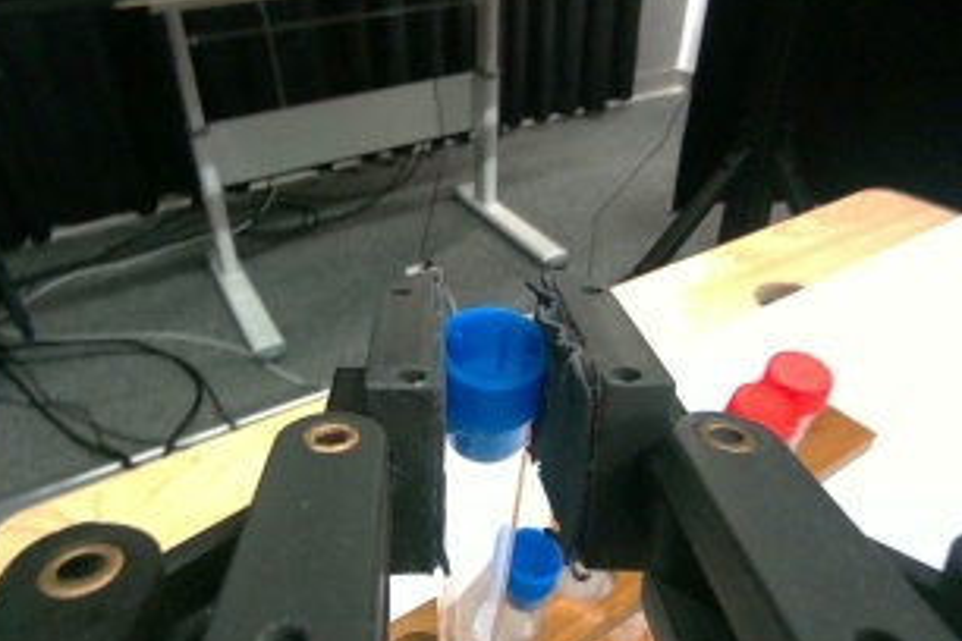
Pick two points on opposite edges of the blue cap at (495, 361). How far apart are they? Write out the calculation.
Physical size ≈ 2.2 cm
Edges: (495, 306), (495, 460)
Size in pixels = 460 − 306 = 154 px
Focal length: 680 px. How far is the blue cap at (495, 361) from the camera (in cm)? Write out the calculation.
Distance = focal length × physical size / size in pixels = 680 × 2.2 / 154 = 9.7 cm
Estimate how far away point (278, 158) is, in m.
1.640
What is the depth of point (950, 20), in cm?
104.9
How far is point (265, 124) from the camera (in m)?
1.578
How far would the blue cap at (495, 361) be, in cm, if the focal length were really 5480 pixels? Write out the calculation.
Distance = focal length × physical size / size in pixels = 5480 × 2.2 / 154 = 78.3 cm
